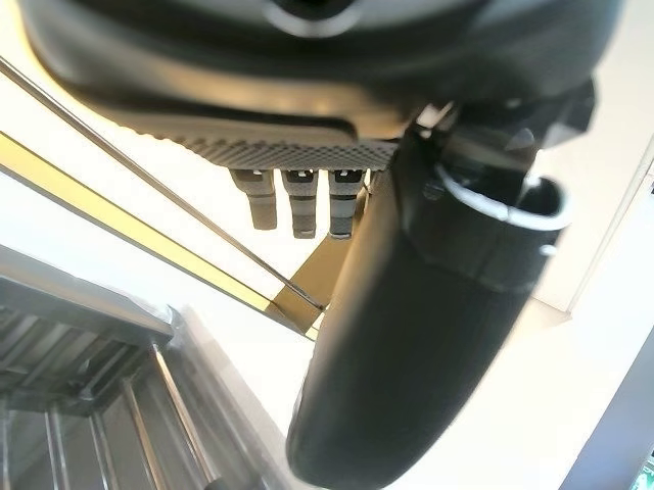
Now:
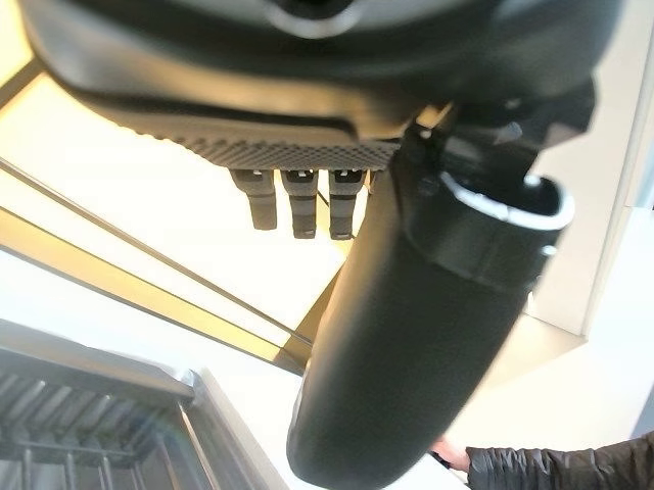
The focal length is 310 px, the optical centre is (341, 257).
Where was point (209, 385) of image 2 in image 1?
[192, 324]
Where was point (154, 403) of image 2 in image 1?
[123, 339]
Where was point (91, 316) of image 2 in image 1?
[38, 224]
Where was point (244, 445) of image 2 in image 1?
[234, 394]
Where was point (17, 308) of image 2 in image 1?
out of view
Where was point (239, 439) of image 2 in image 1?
[227, 387]
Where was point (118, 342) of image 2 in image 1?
[73, 260]
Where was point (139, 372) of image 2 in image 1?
[100, 298]
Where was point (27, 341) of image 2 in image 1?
out of view
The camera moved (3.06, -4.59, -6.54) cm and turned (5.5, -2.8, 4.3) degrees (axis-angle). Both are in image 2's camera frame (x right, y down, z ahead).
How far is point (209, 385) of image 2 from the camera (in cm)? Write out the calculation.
Match in image 1: (192, 324)
Lens distortion: small
With the camera's turn undone = (192, 324) rotated by (-5.5, 2.8, -4.3) degrees = (213, 365)
Disparity in y = 365 - 385 = -20 px
Pixels from centre = 365 - 257 = 108 px
Depth = (focal length · move down - pixels from centre · move ahead) / disparity = (310 · (-4.59) - 108 · (-6.54)) / (-20) = (-1422.9 - (-706.32)) / (-20) = -716.58 / (-20) = 35.8 cm
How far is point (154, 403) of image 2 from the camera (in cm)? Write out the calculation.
Match in image 1: (123, 339)
Lens distortion: small
With the camera's turn undone = (123, 339) rotated by (-5.5, 2.8, -4.3) degrees = (146, 384)
Disparity in y = 384 - 403 = -19 px
Pixels from centre = 384 - 257 = 127 px
Depth = (focal length · move down - pixels from centre · move ahead) / disparity = (310 · (-4.59) - 127 · (-6.54)) / (-19) = (-1422.9 - (-830.58)) / (-19) = -592.32 / (-19) = 31.2 cm
